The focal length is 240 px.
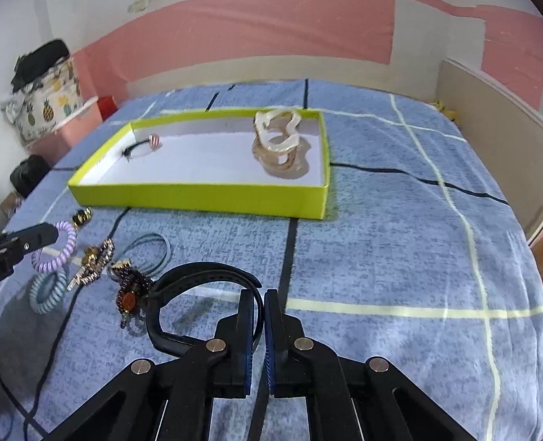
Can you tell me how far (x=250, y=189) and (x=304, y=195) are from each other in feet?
0.129

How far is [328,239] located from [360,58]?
1.319 metres

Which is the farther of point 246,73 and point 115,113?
point 246,73

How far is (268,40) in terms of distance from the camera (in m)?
1.062

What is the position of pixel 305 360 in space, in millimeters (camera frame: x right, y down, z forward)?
(11, 42, 64)

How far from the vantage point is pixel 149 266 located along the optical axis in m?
0.165

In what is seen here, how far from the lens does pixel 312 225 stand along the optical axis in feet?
0.615

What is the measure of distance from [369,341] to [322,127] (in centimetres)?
20.6

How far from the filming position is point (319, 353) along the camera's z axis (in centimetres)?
6.5

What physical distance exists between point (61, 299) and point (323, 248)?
0.226 metres

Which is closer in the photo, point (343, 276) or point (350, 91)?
point (343, 276)

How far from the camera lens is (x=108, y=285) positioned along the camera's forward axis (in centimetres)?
15.2

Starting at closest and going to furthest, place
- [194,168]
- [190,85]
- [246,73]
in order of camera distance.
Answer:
[194,168] → [246,73] → [190,85]

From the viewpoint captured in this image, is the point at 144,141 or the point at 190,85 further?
the point at 190,85

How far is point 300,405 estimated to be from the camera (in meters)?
0.101

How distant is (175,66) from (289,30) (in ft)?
2.434

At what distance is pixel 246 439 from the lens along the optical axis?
87mm

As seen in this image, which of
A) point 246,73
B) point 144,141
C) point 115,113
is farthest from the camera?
point 246,73

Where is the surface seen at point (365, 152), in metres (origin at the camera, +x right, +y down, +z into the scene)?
(0.110, -0.081, 0.262)

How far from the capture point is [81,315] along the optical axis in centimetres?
13.2

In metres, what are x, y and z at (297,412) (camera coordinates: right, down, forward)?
(0.016, 0.101, 0.098)

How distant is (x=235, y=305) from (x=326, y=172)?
119mm

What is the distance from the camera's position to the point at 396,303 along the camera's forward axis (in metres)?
0.139
